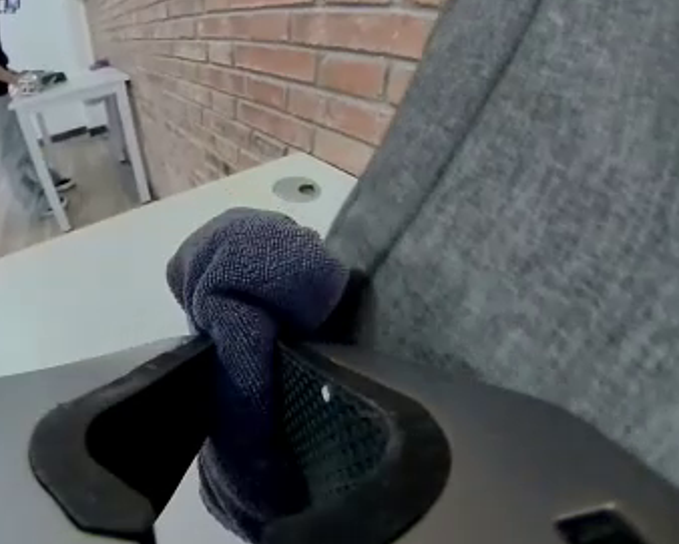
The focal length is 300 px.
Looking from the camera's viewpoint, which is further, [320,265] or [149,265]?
[149,265]

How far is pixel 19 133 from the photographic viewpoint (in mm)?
863

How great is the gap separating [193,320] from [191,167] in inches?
37.92

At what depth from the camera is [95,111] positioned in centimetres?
190.2

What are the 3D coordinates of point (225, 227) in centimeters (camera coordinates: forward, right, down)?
(10.1, -3.9, -1.5)

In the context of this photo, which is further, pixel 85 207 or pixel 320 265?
pixel 85 207

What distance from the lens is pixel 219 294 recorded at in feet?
0.323

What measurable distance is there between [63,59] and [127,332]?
123.22 inches

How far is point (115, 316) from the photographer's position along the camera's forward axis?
0.755ft

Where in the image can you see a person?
(1,61)

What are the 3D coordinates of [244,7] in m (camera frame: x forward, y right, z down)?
(0.390, -0.143, -0.472)

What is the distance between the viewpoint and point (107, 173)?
1647mm

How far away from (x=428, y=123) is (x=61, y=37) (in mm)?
3268

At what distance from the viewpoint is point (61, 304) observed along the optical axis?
21.7 centimetres

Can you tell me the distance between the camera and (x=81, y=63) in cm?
160.4

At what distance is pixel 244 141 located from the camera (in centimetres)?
59.7

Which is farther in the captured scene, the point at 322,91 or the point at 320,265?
the point at 322,91

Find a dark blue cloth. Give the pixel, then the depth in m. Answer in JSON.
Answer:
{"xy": [258, 322], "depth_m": 0.102}

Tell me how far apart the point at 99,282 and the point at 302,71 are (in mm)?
409
